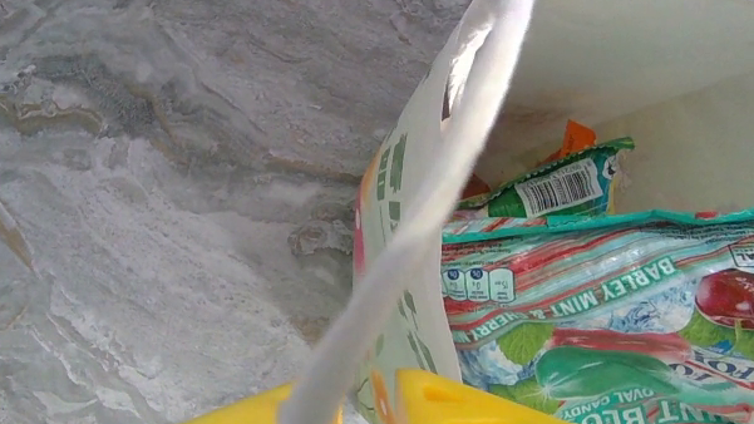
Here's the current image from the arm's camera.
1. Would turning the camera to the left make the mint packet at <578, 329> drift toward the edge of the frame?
yes
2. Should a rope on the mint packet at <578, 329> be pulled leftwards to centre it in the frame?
yes
